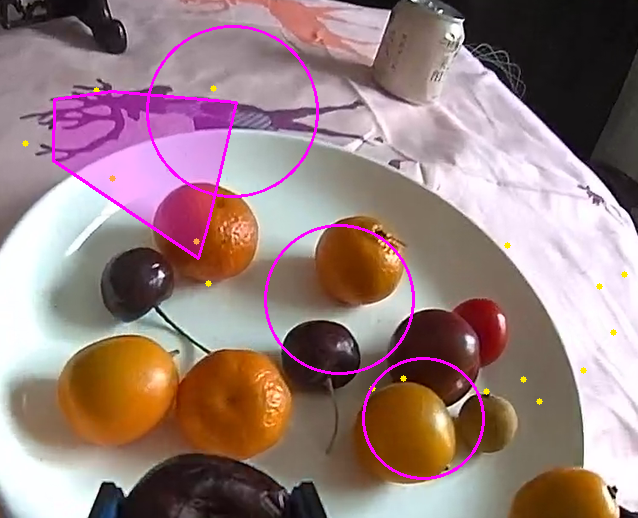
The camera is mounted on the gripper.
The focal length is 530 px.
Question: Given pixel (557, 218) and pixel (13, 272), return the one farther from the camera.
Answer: Pixel (557, 218)

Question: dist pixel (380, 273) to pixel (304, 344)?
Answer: 53 mm

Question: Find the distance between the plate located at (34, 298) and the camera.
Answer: 182 mm

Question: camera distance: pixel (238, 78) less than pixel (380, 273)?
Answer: No

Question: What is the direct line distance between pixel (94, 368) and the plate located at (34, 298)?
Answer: 54 mm

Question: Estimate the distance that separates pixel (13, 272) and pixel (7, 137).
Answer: 143 mm

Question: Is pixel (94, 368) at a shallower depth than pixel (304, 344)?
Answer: Yes

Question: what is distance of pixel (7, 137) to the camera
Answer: 271 mm

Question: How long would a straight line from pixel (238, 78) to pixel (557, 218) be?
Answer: 265 mm

